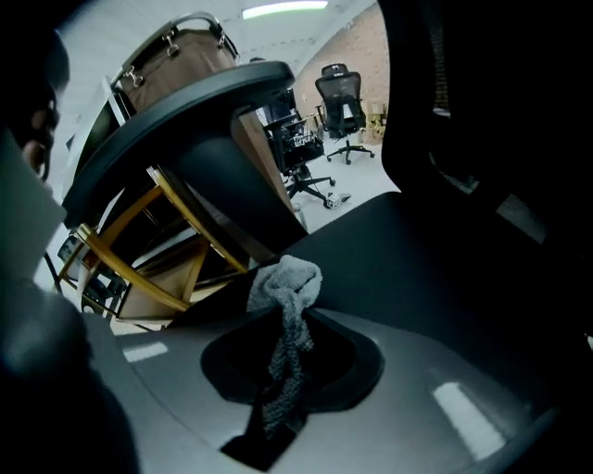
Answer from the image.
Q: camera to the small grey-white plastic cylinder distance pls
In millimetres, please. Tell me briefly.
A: This image doesn't seem to have a small grey-white plastic cylinder in it.
